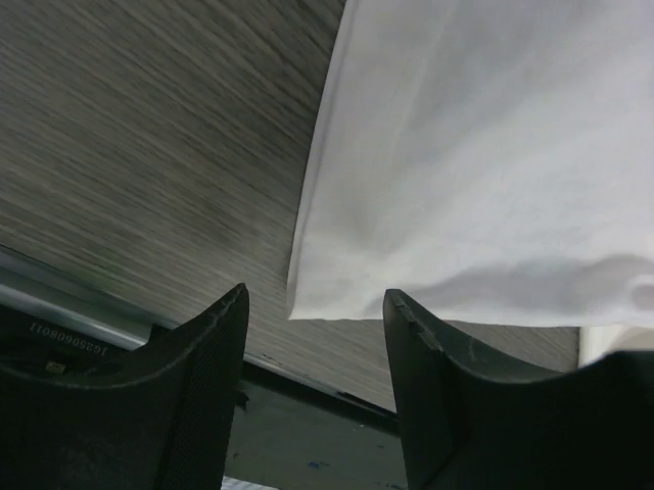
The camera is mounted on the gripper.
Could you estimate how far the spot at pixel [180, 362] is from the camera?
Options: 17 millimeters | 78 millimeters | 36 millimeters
78 millimeters
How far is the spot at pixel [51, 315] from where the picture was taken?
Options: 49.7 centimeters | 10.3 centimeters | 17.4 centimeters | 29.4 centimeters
17.4 centimeters
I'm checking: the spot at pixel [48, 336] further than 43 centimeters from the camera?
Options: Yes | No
No
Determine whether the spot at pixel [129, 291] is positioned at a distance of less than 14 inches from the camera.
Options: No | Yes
Yes
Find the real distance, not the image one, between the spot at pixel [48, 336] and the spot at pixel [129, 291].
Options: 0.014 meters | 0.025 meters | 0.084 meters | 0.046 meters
0.046 meters
